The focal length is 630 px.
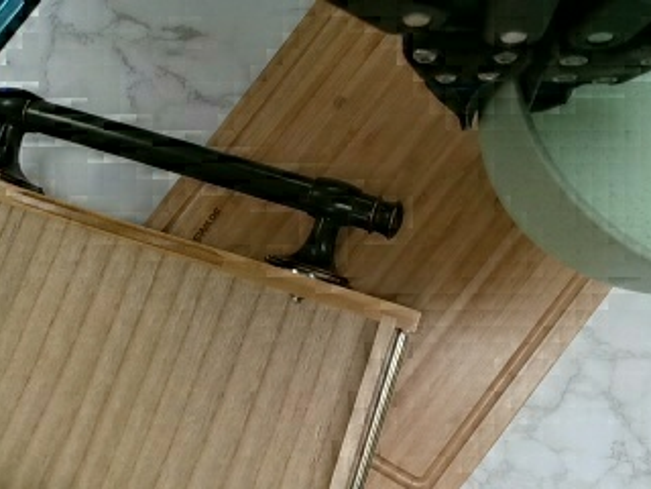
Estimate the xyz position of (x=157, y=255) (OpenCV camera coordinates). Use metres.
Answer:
(-0.120, 0.008, 0.461)

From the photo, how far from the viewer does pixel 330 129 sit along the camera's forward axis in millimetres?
466

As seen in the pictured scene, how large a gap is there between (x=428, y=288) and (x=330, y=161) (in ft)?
0.384

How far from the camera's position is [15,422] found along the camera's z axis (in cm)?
46.6

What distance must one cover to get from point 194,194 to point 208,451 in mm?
184

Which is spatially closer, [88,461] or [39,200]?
[39,200]

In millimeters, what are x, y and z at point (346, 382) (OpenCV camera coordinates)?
(15, 94, 430)

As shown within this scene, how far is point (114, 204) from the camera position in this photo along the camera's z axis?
0.489 metres

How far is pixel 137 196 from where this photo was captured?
1.594 feet

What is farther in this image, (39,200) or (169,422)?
(169,422)

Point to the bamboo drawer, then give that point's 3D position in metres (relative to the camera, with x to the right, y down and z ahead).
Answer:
[129,357], at (-0.139, 0.080, 0.457)

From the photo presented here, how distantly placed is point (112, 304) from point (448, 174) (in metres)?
0.259

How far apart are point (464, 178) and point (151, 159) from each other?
214 mm

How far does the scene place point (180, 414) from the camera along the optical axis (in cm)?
44.6

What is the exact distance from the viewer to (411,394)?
0.432m

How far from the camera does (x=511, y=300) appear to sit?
43.0 centimetres

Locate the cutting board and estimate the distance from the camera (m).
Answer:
[454, 245], 0.441 m

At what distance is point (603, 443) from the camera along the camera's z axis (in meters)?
0.425
